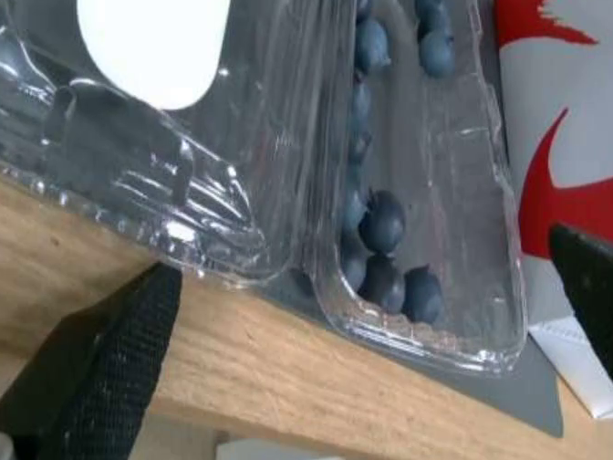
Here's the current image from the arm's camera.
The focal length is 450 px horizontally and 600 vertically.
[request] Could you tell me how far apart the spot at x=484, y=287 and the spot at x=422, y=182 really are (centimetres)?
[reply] Around 5.2 centimetres.
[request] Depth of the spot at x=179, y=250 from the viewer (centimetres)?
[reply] About 12.5 centimetres.
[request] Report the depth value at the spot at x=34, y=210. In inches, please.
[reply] Estimated at 4.0 inches.
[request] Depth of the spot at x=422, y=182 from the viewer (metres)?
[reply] I'd estimate 0.219 metres.
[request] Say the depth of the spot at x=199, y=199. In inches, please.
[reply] Around 5.2 inches.
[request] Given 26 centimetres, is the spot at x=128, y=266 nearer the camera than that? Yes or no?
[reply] yes
